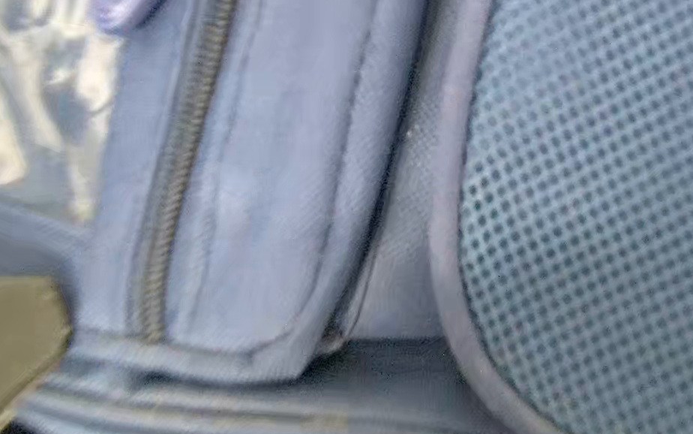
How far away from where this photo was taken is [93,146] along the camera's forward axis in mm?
115

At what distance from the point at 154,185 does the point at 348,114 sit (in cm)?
4.0

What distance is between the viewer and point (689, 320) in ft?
0.243

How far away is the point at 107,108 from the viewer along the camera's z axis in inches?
4.48

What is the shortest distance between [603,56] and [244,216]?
67mm

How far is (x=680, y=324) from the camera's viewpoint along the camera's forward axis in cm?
7.5

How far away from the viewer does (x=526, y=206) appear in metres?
0.078

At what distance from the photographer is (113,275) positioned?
0.346 feet

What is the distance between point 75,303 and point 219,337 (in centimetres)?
3.3

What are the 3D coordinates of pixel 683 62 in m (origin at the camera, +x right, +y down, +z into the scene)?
(0.050, -0.021, 0.069)

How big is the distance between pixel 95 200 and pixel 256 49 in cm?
4.5

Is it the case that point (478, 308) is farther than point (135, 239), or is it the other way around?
point (135, 239)

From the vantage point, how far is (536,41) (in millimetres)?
76

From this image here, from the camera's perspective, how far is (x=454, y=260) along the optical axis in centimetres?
8.2

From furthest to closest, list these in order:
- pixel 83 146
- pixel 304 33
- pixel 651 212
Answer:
pixel 83 146 > pixel 304 33 > pixel 651 212

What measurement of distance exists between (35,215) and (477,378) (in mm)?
100

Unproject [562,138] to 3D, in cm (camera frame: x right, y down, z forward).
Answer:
(3.4, -1.1, 7.6)

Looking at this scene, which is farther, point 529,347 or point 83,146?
point 83,146

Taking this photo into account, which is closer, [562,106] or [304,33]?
[562,106]

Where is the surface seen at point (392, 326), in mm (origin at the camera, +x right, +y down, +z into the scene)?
(9, 20, 96)

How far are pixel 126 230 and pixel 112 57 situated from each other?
36 mm

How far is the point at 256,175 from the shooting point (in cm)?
9.7

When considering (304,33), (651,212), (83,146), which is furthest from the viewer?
(83,146)
